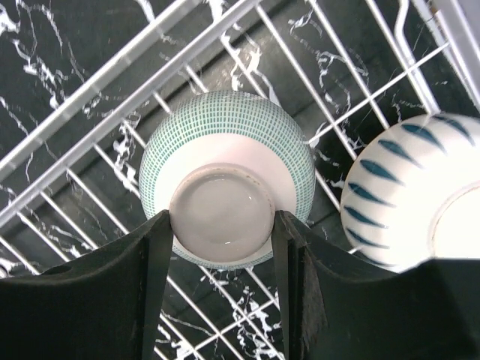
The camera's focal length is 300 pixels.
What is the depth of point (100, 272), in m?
0.069
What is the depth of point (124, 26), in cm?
21.0
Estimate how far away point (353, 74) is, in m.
0.216
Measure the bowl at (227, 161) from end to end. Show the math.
True size ≈ 8.7 cm
Edge pixels: (173, 232), (289, 116)
Size in pixels = √((289 - 173)² + (232 - 116)²) = 164 px
